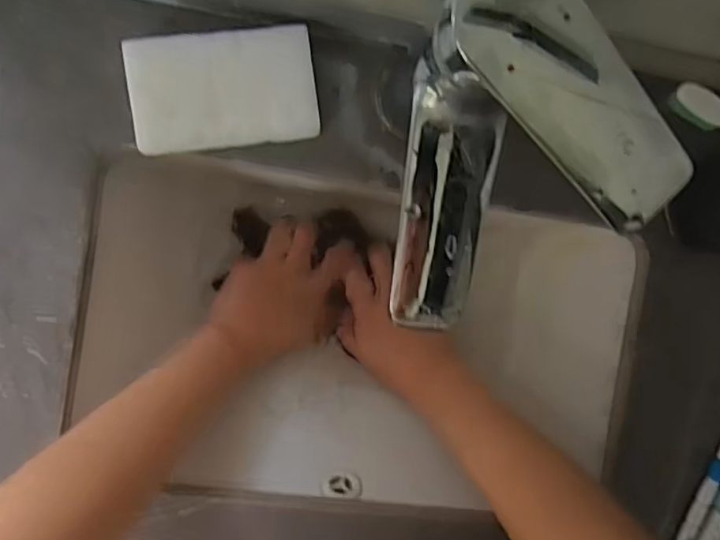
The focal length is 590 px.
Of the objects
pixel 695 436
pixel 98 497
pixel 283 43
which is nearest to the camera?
pixel 98 497

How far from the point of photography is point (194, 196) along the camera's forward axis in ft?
1.504

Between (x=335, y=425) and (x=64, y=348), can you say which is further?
(x=335, y=425)

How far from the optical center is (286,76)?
0.343 metres

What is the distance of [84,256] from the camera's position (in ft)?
1.175

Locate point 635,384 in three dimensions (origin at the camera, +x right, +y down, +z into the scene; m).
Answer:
(0.190, 0.079, 0.399)

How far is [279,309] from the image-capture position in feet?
1.436

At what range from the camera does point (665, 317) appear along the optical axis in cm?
39.4

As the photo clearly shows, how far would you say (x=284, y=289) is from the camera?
0.443m

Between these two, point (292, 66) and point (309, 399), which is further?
point (309, 399)

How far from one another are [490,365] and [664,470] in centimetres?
15.0

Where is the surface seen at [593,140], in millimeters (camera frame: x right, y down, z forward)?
(79, -44, 196)

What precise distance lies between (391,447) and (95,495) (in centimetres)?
22.5

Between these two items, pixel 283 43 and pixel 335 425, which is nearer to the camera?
pixel 283 43

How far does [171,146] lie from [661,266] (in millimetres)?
320

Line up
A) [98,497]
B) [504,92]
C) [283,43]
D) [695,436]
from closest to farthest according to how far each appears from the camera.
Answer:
[504,92]
[98,497]
[283,43]
[695,436]

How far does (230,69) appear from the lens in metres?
0.337

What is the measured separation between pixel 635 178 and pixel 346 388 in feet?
1.023

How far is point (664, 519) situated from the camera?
396 mm

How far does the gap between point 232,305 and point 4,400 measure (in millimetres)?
147

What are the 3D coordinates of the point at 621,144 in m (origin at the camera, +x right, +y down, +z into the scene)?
(0.090, -0.043, 0.198)

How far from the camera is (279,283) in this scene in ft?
1.454

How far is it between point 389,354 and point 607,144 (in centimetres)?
27.9
